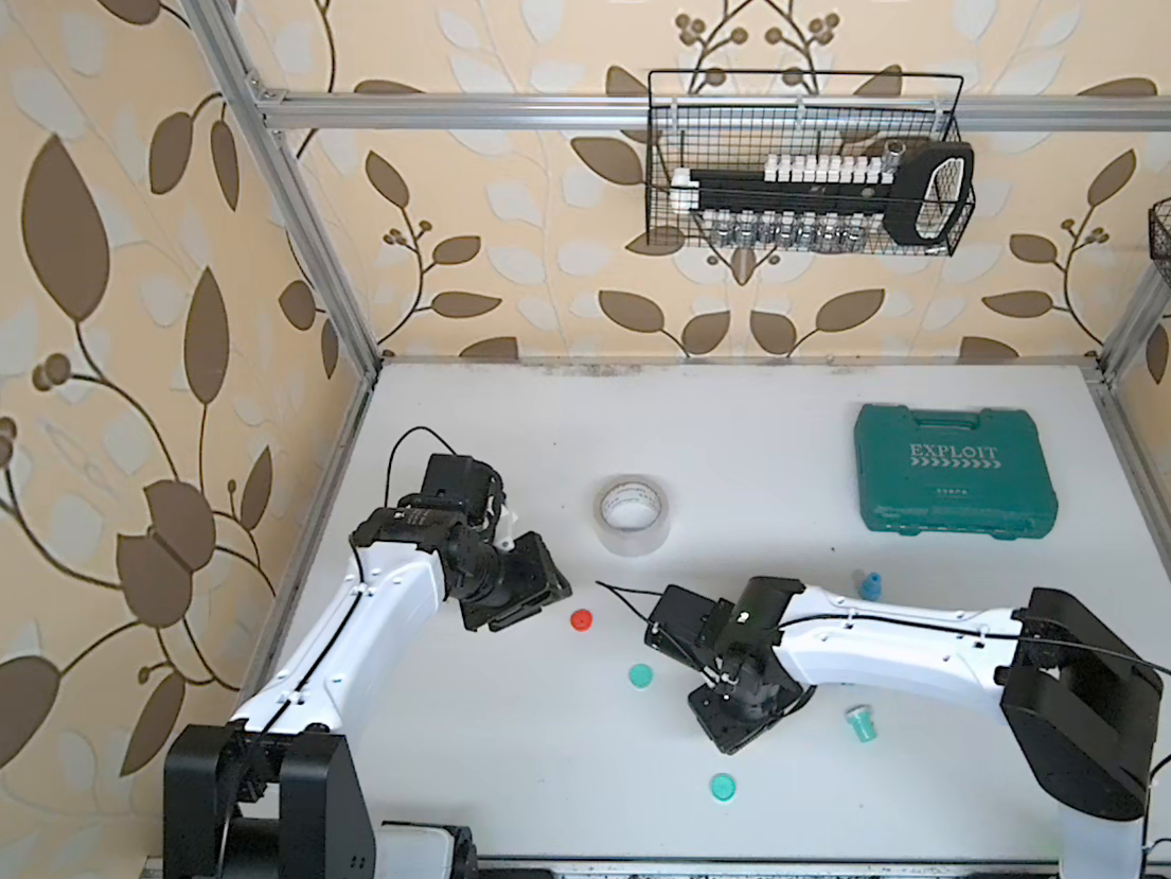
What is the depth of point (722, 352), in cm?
125.8
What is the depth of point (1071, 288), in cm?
115.2
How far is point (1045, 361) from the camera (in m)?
1.252
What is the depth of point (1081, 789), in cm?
48.7
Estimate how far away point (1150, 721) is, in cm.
50.4
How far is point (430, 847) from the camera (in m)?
0.630
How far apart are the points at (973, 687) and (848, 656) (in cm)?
9.3
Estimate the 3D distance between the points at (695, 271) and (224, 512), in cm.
67.9
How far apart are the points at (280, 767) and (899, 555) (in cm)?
75.9
